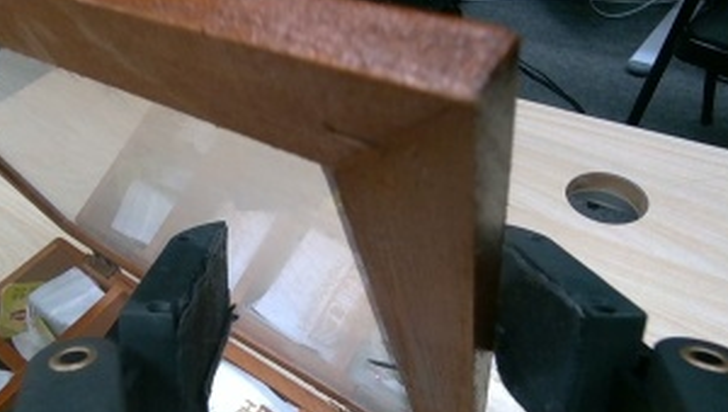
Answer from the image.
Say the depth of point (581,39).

It's 65.7 in away.

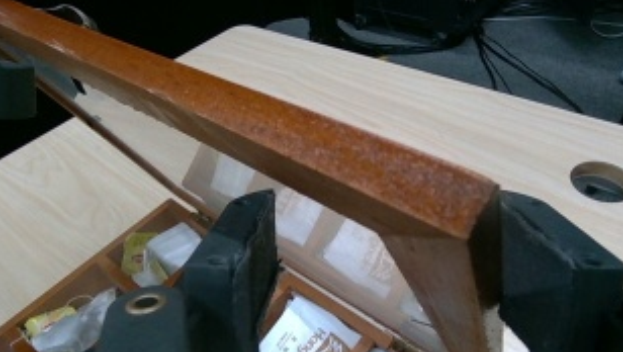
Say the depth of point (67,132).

It's 21.2 in away.

